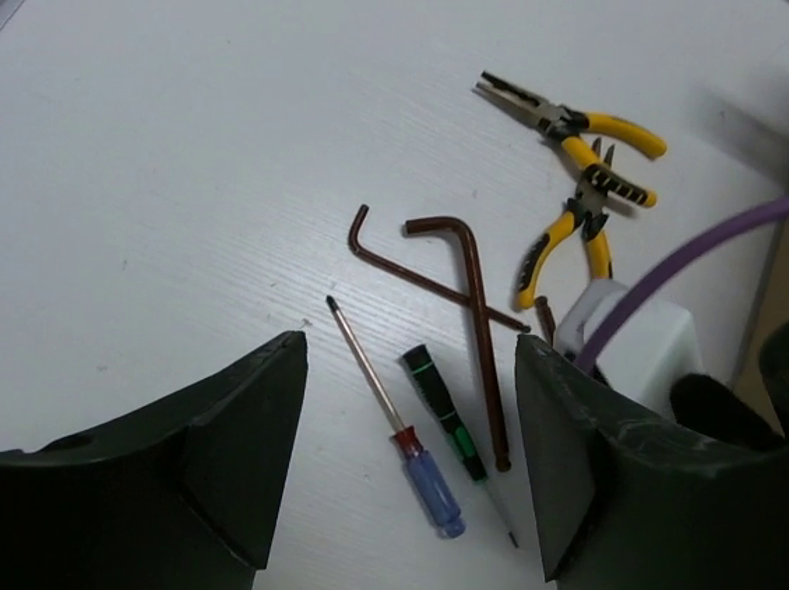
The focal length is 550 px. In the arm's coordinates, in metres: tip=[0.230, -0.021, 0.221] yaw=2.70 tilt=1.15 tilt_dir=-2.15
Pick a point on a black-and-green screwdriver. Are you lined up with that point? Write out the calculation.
Black-and-green screwdriver: at (418, 361)
Spot straight below the gripper: (320, 388)
Gap right in the image ≈ 0.059 m
Gap up in the image ≈ 0.018 m
Image right, in the arm's axes = (cos(yaw), sin(yaw)) = (cos(2.70), sin(2.70)) = (-0.904, 0.427)
Image up, in the arm's axes = (-sin(yaw), cos(yaw)) = (-0.427, -0.904)
Move = gap right · image right + gap up · image up = 0.059 · (-0.904, 0.427) + 0.018 · (-0.427, -0.904) = (-0.061, 0.009) m
Goal = tip + move = (0.230, -0.021) + (-0.061, 0.009) = (0.169, -0.012) m
Length of the move = √((-0.061)² + 0.009²) = 0.062 m
Lined up (within 0.02 m)? 0.062 ≥ 0.02, so no
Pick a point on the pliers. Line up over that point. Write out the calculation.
Pliers: at (560, 124)
Spot straight below the gripper: (320, 388)
Gap right in the image ≈ 0.168 m
Gap up in the image ≈ 0.202 m
Image right, in the arm's axes = (cos(yaw), sin(yaw)) = (cos(2.70), sin(2.70)) = (-0.904, 0.427)
Image up, in the arm's axes = (-sin(yaw), cos(yaw)) = (-0.427, -0.904)
Move = gap right · image right + gap up · image up = 0.168 · (-0.904, 0.427) + 0.202 · (-0.427, -0.904) = (-0.238, -0.111) m
Goal = tip + move = (0.230, -0.021) + (-0.238, -0.111) = (-0.008, -0.132) m
Length of the move = √((-0.238)² + (-0.111)²) = 0.263 m
Already lined up (within 0.02 m)? 0.263 ≥ 0.02, so no
